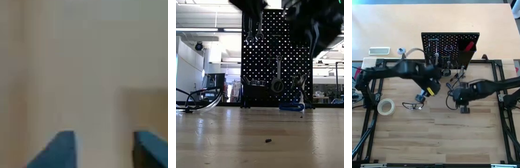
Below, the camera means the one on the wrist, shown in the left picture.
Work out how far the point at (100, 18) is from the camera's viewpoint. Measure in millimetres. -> 249 mm
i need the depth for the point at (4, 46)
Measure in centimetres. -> 23.6 cm
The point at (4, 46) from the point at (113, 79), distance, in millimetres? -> 74 mm
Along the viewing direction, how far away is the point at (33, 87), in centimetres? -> 23.9 cm
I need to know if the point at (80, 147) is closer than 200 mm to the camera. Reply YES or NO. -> NO
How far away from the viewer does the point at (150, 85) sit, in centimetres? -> 25.5 cm
